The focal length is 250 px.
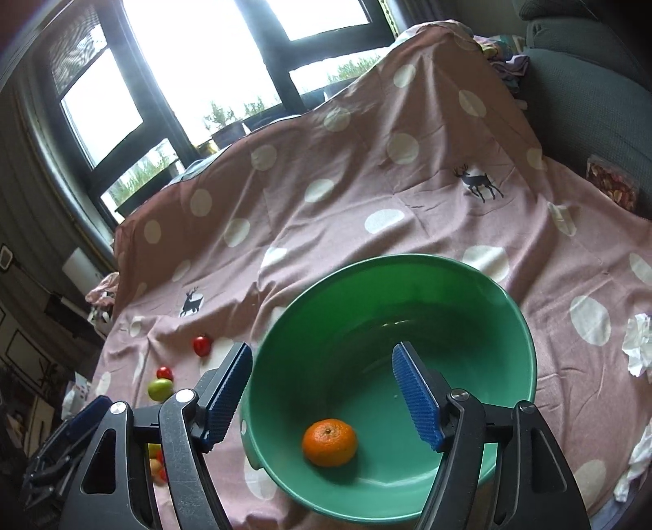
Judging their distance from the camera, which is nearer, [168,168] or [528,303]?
[528,303]

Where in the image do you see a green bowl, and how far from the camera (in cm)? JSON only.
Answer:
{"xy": [518, 326], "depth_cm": 12.5}

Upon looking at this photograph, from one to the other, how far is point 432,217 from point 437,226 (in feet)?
0.082

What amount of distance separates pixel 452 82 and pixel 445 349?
1.623ft

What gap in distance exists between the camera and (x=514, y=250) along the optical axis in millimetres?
256

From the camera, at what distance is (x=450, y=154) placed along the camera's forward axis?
1.266 ft

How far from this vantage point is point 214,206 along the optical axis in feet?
1.835

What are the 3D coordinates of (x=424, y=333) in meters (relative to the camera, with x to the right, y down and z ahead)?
(0.094, 0.051, 0.224)

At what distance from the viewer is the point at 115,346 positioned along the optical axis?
44.4 cm

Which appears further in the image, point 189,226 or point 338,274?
point 189,226

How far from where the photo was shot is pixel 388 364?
0.222 meters

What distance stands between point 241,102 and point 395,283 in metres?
1.266

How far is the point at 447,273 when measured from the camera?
18.9 cm

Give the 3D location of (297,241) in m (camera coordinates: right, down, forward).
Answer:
(-0.046, -0.064, 0.419)

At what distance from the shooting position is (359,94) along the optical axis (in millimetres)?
469

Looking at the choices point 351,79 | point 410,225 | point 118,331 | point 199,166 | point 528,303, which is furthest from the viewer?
point 351,79

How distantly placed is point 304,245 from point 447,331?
0.868 feet

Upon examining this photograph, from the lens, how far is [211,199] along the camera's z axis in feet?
1.829
